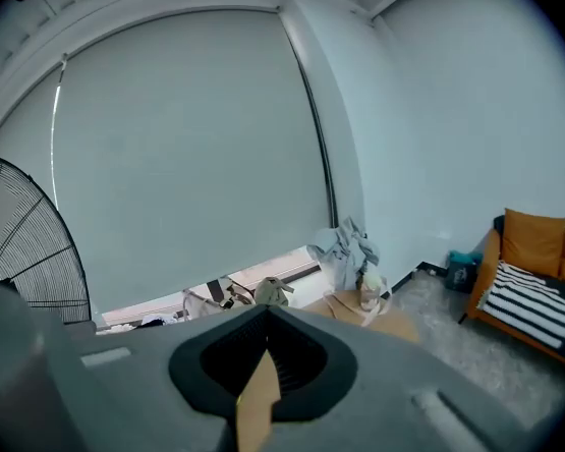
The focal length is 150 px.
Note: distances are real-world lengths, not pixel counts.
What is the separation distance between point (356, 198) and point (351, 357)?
3.048 feet

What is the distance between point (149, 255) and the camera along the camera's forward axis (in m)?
0.629

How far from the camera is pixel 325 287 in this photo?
0.929m

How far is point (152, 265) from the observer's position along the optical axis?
640 mm

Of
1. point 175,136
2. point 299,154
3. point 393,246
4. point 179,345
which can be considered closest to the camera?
point 179,345

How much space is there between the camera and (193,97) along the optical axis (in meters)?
0.599

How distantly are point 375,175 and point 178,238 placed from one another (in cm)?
114.9

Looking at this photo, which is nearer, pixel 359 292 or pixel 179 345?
pixel 179 345

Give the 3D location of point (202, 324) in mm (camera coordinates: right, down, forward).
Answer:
(-44, 55, 70)

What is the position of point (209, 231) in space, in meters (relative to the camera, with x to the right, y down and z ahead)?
(-0.384, 0.028, 0.757)

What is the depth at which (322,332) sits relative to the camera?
0.068 meters

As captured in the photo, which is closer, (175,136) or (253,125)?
(175,136)

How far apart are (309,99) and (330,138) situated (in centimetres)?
32.0

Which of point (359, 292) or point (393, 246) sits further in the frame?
point (393, 246)

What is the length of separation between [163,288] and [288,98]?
1.352 metres

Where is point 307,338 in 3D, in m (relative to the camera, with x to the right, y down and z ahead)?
(0.013, 0.055, 0.065)

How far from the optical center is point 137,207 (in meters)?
0.580

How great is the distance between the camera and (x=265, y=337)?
3.74 inches

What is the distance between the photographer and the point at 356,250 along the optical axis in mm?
736

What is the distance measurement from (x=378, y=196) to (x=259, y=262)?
2.715 feet

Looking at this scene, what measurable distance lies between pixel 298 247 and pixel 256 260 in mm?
302

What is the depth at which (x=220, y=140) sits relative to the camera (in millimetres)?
706

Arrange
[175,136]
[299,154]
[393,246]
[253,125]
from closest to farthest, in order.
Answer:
[175,136] → [253,125] → [299,154] → [393,246]
